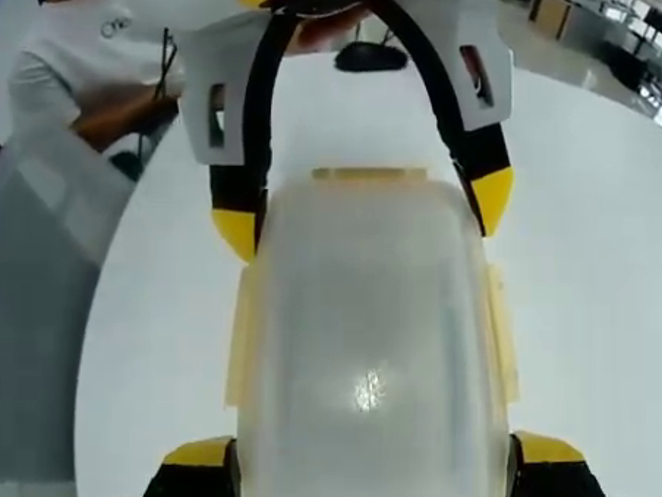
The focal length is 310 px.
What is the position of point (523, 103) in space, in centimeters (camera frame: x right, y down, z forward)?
(25.2, -21.3, 33.2)

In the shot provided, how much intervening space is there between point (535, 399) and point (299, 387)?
15.1 cm

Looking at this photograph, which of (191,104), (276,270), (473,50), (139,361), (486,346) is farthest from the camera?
(139,361)

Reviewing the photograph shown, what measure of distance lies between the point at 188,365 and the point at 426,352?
0.16m

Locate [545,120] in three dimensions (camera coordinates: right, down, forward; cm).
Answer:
(27.1, -18.2, 31.0)

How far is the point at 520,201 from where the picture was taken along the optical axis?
0.24 metres

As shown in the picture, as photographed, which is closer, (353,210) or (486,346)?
(486,346)

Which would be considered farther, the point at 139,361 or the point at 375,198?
the point at 139,361

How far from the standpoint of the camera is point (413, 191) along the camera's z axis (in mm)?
171

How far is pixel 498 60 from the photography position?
79 millimetres

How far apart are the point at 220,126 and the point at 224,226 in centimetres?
4.9

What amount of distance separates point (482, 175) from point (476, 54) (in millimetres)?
49

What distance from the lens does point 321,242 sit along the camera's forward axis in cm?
16.4

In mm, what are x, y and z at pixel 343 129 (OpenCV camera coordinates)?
(10, -123, 302)

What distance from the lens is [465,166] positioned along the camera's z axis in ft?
0.36

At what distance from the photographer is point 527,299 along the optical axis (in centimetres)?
18.7

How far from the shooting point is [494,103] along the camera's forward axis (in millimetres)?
90

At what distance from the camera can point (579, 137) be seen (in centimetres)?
29.5

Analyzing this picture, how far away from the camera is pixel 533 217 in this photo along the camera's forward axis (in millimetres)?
226

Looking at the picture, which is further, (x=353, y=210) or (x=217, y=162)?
(x=353, y=210)

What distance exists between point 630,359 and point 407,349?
20.5 cm

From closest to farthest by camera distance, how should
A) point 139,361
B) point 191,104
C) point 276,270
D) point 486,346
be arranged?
point 191,104 < point 486,346 < point 276,270 < point 139,361

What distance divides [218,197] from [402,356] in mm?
110
